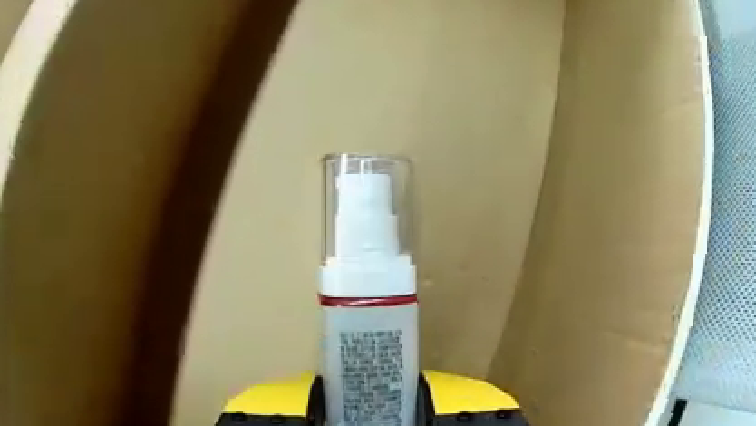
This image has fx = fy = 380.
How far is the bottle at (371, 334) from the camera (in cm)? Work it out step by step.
Actual span ~ 2.6 cm
Edges: (324, 335), (418, 334)
Span in pixels = sqrt((418 - 324)**2 + (335 - 334)**2) = 94 px
Depth = focal length * actual span / span in pixels = 380 * 2.6 / 94 = 10.5 cm
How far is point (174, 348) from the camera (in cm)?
13.8
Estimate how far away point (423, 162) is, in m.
0.156
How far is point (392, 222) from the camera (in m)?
0.103
